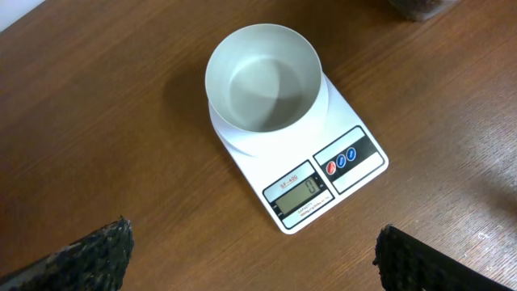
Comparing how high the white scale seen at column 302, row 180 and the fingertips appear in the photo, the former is higher.
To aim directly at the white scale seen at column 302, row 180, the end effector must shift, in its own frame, down.
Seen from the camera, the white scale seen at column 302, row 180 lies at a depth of 31.0 centimetres.
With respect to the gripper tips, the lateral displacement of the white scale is 5.2 centimetres right.
